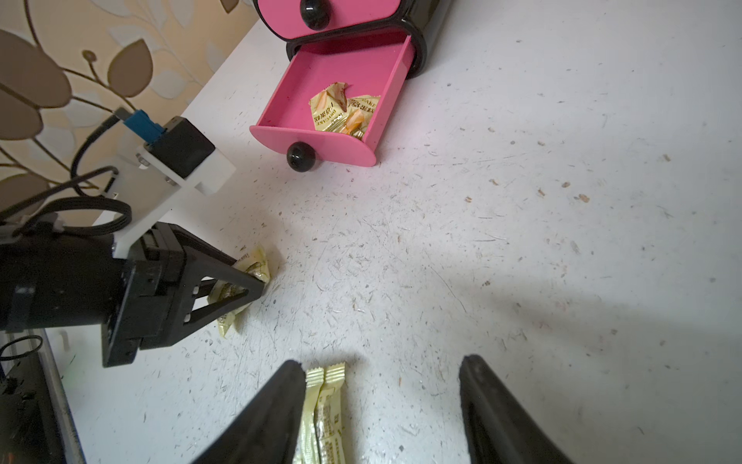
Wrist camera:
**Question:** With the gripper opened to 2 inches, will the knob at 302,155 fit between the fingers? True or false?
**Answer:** true

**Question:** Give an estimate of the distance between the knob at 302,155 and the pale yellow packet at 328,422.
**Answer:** approximately 8.8 inches

